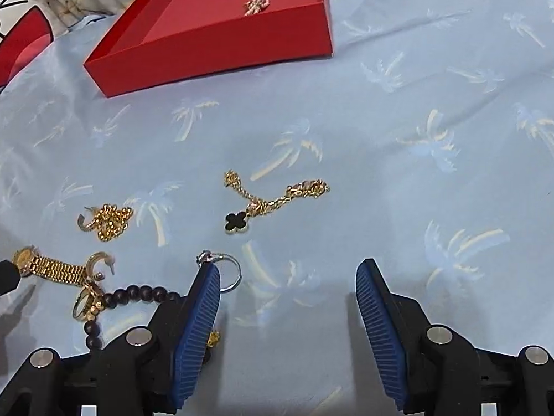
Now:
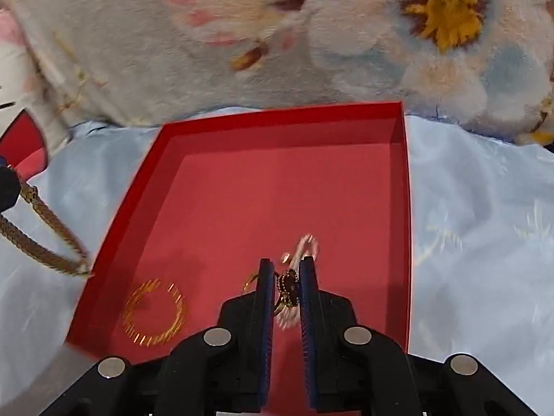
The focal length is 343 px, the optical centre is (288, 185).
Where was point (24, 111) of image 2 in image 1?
[35, 7]
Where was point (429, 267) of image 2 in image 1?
[345, 0]
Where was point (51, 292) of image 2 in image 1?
[61, 91]
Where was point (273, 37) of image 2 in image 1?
out of view
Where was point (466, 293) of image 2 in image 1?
[373, 7]
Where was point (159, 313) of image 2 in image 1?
hidden
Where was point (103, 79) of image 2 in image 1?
out of view
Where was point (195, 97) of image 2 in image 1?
out of view
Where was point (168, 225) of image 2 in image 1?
[163, 24]
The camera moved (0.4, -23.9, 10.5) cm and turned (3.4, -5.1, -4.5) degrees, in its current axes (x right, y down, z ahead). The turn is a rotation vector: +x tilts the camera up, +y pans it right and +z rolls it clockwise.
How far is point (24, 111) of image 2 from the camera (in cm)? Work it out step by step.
In image 1: (35, 7)
Lens distortion: too large to triangulate
Depth by eye: about 42.9 cm
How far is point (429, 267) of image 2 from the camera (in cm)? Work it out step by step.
In image 1: (345, 0)
Lens distortion: too large to triangulate
Depth by eye: about 23.5 cm
